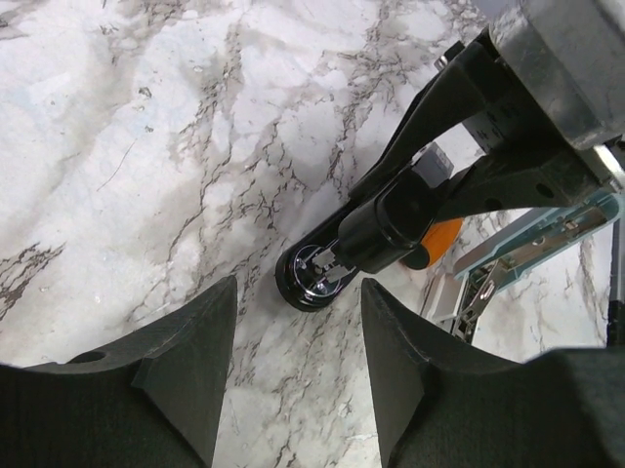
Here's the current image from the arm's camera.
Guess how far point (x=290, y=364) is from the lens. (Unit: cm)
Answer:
About 20.4 cm
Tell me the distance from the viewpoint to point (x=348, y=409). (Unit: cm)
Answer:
About 21.0 cm
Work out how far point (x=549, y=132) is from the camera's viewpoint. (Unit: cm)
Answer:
About 14.0 cm
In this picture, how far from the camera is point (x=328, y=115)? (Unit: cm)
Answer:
About 28.8 cm
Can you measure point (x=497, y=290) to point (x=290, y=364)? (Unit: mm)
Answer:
About 144 mm
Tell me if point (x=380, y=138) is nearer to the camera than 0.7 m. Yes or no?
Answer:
Yes
